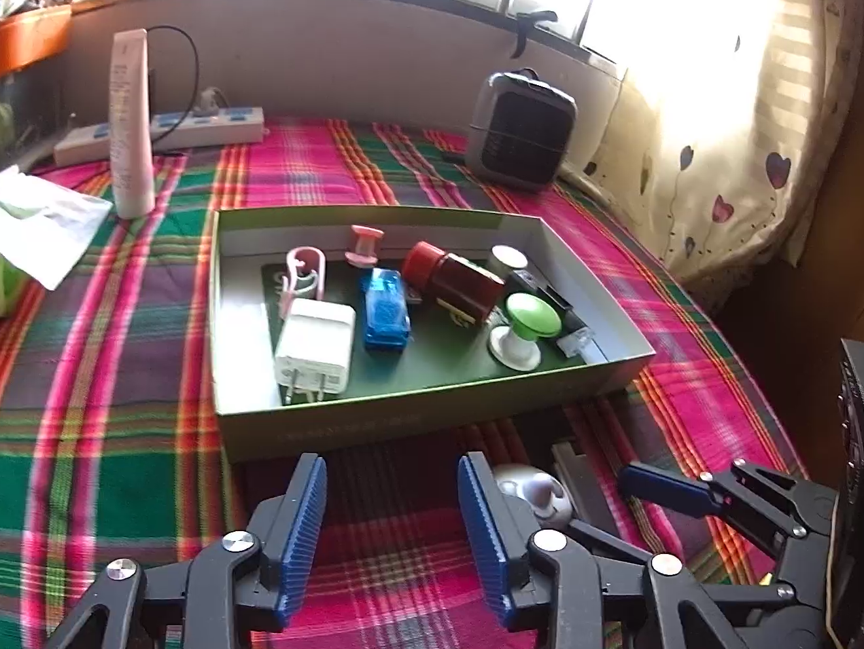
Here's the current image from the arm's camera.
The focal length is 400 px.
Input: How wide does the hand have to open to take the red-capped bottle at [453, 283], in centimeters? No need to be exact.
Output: 3
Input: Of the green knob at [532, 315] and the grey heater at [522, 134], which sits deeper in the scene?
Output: grey heater
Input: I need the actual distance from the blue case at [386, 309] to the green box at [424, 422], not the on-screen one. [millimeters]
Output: 67
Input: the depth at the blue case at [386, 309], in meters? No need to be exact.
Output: 0.21
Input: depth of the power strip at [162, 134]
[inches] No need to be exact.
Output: 13
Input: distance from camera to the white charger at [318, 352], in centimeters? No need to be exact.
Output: 17
